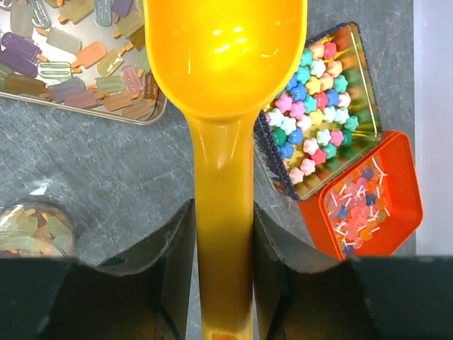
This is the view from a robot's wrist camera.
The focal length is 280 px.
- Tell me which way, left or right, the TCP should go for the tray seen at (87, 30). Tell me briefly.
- Easy: left.
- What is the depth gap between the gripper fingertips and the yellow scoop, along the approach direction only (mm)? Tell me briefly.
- 19 mm or so.
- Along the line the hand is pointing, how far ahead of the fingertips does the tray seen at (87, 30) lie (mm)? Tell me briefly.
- About 192 mm, forward only.
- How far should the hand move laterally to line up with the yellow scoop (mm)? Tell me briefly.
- It comes to 1 mm to the right.
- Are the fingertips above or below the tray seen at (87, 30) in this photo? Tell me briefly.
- In the photo, the fingertips are below the tray seen at (87, 30).
